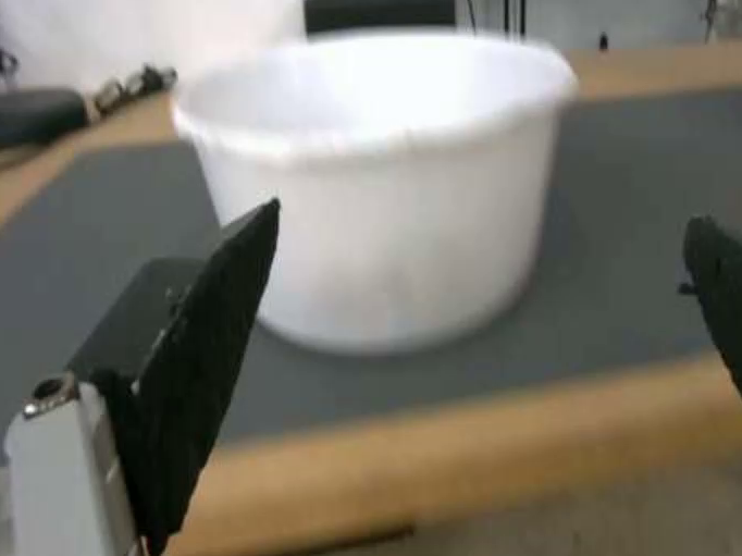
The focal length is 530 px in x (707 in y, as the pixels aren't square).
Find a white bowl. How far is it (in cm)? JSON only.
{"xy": [402, 146], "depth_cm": 22.5}
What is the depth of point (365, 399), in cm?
26.0
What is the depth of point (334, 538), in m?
0.248
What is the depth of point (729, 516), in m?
1.208
